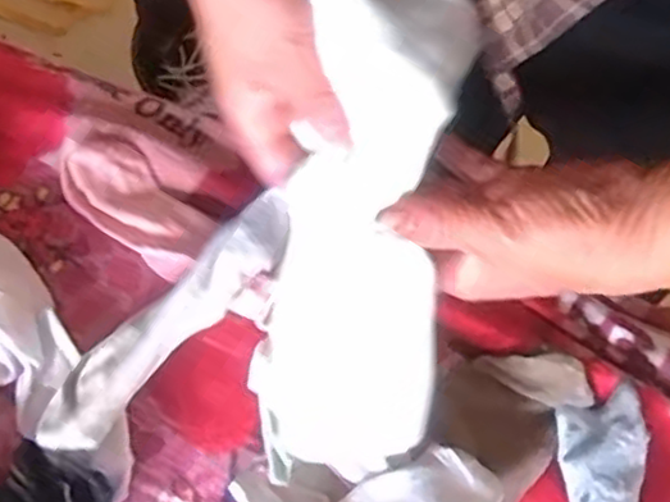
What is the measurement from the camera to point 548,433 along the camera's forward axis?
0.554 metres

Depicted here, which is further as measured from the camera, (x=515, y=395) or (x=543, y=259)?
(x=515, y=395)

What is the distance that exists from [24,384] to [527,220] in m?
0.354

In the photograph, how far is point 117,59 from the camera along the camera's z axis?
1.234 m

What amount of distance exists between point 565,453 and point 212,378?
0.237 m

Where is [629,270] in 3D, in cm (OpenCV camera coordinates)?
(11.1, 0.7, 32.1)

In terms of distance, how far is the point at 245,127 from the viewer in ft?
1.176

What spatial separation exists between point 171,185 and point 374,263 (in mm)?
306

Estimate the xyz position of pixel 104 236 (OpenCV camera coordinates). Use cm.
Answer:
(-17.0, -1.1, 60.5)

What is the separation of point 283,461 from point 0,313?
20.2 cm

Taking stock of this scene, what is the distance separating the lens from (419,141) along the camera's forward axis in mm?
329

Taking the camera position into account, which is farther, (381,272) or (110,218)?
(110,218)

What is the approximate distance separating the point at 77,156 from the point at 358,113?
337 millimetres

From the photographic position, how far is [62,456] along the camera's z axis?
1.585ft

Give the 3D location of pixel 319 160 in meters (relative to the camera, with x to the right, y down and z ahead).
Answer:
(-0.007, -0.040, 0.365)

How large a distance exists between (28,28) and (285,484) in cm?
96.2

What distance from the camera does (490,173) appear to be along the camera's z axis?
1.307 ft

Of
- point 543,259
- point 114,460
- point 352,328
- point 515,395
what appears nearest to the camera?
point 543,259

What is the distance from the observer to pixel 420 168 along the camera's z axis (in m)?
0.330

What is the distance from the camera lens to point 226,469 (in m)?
0.541

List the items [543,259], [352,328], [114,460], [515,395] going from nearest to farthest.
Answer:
[543,259]
[352,328]
[114,460]
[515,395]

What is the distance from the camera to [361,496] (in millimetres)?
480

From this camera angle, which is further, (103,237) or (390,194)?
(103,237)
